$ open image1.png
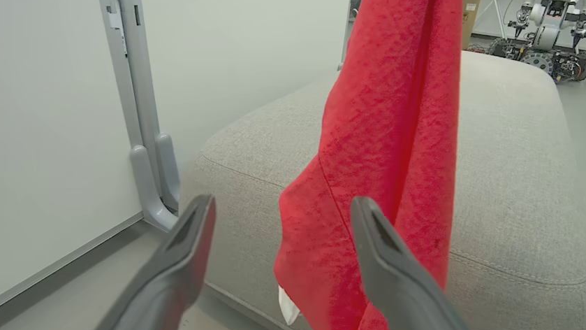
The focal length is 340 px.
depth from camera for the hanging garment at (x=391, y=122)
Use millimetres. 196 millimetres
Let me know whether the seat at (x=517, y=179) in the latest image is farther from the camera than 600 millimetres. Nope
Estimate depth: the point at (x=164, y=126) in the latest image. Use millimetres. 761 millimetres
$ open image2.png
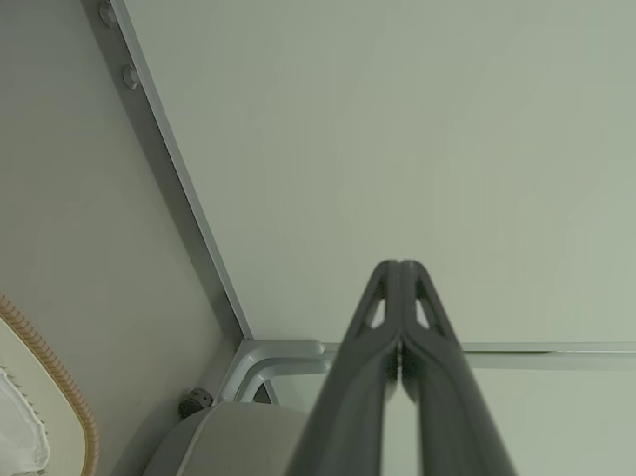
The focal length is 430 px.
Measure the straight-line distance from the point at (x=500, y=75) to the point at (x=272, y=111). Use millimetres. 306 millimetres
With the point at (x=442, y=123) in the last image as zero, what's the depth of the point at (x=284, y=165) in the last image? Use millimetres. 88 millimetres
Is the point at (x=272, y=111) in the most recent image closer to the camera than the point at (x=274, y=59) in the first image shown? Yep
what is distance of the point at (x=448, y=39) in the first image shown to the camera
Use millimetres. 177 millimetres
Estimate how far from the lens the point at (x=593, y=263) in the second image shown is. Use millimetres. 620 millimetres
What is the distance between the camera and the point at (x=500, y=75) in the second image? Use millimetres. 510 millimetres
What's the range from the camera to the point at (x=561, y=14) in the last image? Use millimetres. 457 millimetres
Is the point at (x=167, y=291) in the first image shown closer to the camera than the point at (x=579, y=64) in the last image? Yep
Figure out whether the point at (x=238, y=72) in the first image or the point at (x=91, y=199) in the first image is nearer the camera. The point at (x=91, y=199) in the first image
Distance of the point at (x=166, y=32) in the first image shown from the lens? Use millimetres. 701 millimetres
